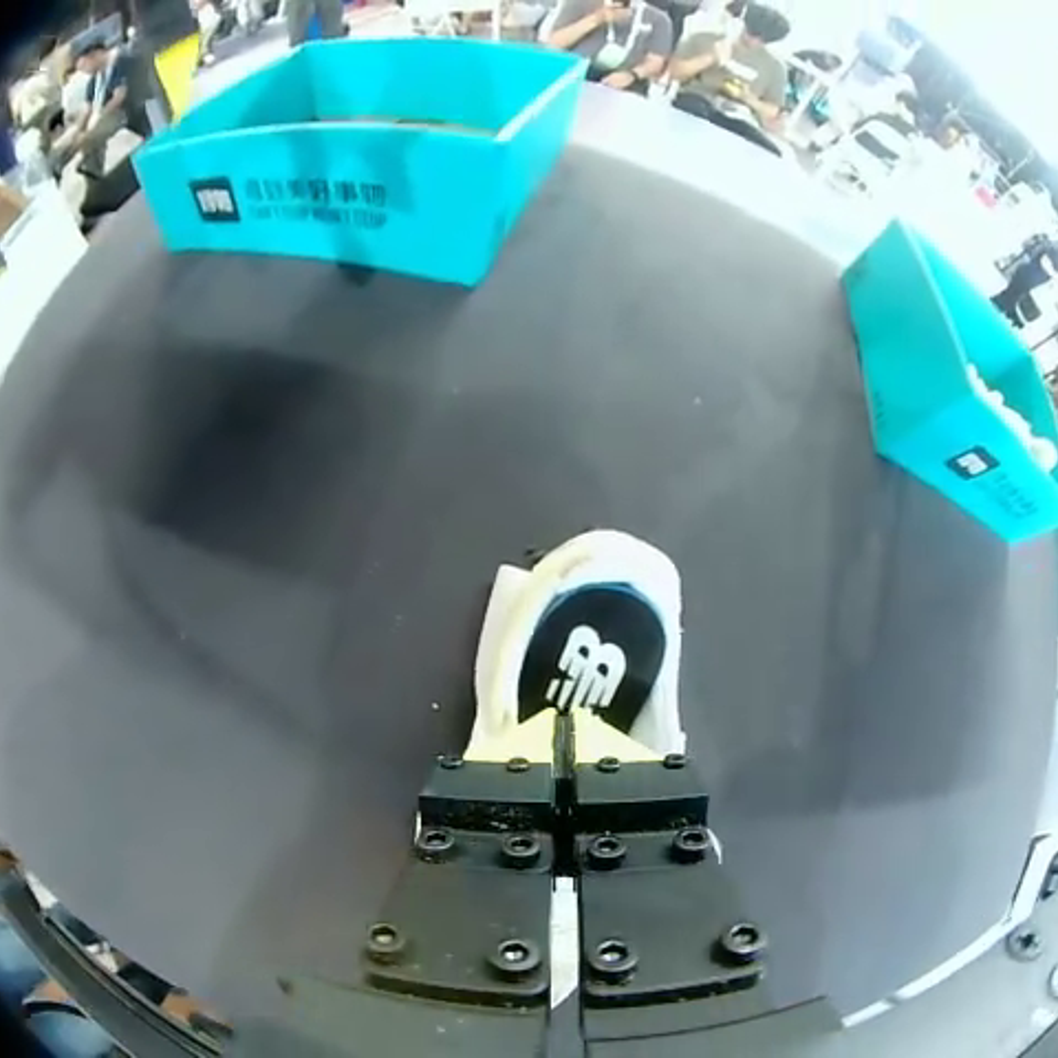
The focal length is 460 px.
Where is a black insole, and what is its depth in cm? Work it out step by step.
Position in the image: (594, 655)
Edges: (528, 650), (662, 662)
Size in pixels = √((662 - 528)² + (662 - 650)²) = 135 px
Real size ≈ 5.8 cm
Distance from the camera = focal length · real size / size in pixels = 460 · 5.8 / 135 = 19.8 cm
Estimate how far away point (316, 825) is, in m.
0.21
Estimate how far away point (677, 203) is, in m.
0.43
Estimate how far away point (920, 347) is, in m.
0.33
